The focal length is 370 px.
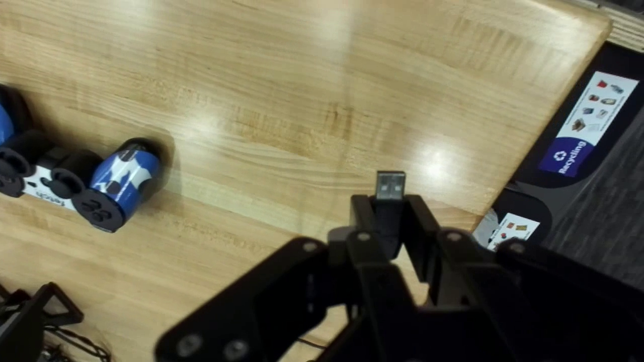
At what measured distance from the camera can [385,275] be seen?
0.097m

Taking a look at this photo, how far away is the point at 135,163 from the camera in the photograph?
0.298 metres

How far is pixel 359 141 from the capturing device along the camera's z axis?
0.287 metres

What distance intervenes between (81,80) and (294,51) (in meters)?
0.178

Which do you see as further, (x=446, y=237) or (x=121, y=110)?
(x=121, y=110)

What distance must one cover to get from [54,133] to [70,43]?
9.1 cm

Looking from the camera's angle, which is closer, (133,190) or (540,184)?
(133,190)

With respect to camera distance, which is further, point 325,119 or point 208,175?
point 208,175

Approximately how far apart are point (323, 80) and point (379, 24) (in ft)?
0.174

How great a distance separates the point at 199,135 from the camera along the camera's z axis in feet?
1.006

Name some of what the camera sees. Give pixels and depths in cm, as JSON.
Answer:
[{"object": "black USB plug", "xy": [389, 185], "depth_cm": 16.4}, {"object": "game controller", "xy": [76, 176], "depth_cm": 28.8}, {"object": "wooden table", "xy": [282, 101], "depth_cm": 28.0}]

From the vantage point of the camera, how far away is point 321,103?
0.276 m

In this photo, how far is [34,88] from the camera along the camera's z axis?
1.009 feet

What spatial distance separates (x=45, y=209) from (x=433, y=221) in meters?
0.403

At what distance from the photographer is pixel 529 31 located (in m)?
0.232

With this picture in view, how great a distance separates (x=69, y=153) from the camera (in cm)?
30.5

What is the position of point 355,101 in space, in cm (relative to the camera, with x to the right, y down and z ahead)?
(2.5, -5.9, 27.1)

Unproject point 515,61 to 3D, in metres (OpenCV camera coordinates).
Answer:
(0.126, -0.079, 0.242)
